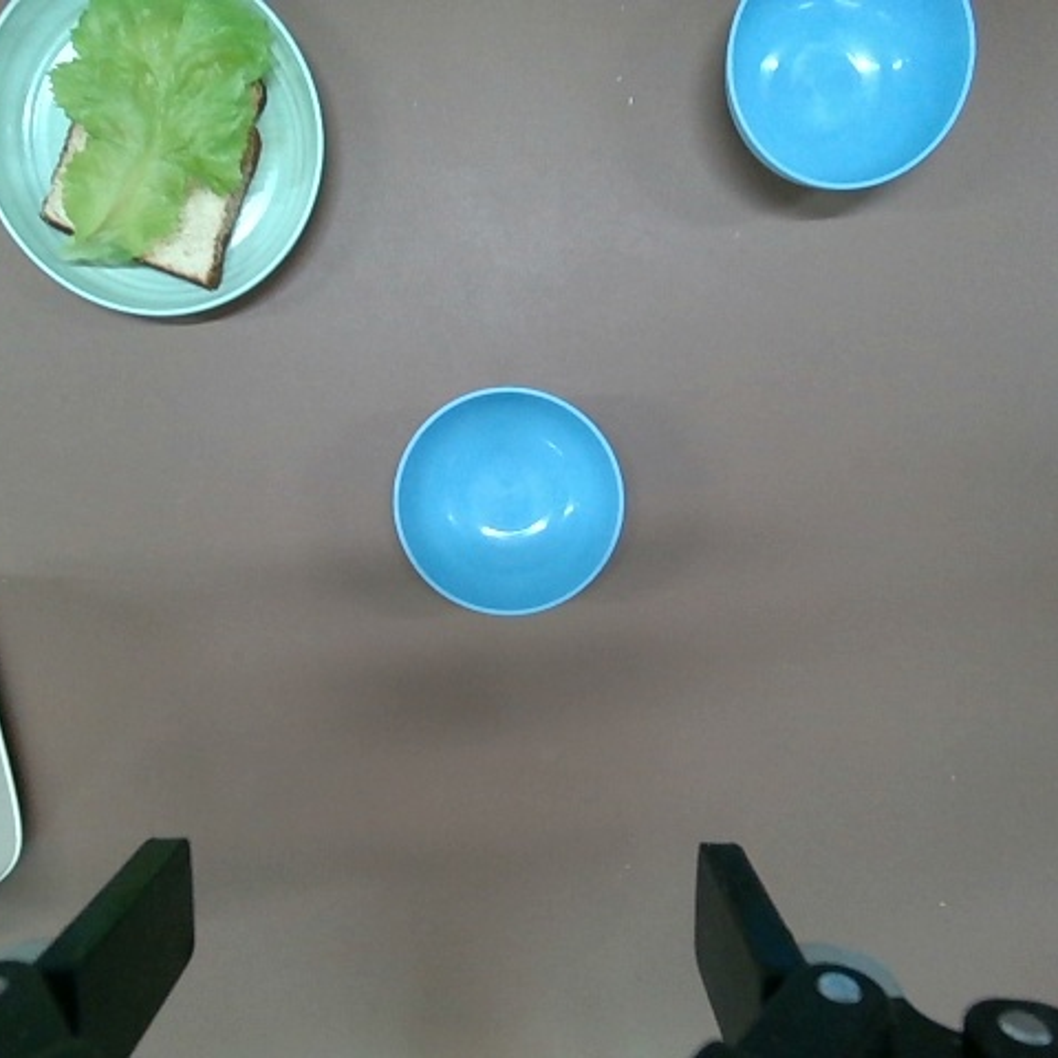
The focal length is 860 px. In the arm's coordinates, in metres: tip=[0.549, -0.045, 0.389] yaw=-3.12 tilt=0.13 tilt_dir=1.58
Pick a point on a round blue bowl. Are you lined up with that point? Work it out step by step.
Round blue bowl: pixel (508, 490)
Going straight down, the gripper lands at: (486, 507)
Error right in the image ~ 0.013 m
Error up in the image ~ 0.010 m
Image right, in the arm's axes = (cos(yaw), sin(yaw)) = (cos(-3.12), sin(-3.12)) = (-1.000, -0.022)
Image up, in the arm's axes = (-sin(yaw), cos(yaw)) = (0.022, -1.000)
Move = error right * image right + error up * image up = 0.013 * (-1.000, -0.022) + 0.010 * (0.022, -1.000) = (-0.013, -0.010) m
Goal = tip + move = (0.549, -0.045) + (-0.013, -0.010) = (0.536, -0.055) m
Distance to move = sqrt((-0.013)**2 + (-0.010)**2) = 0.016 m
Lined up (within 0.02 m)? 0.016 < 0.02, so yes
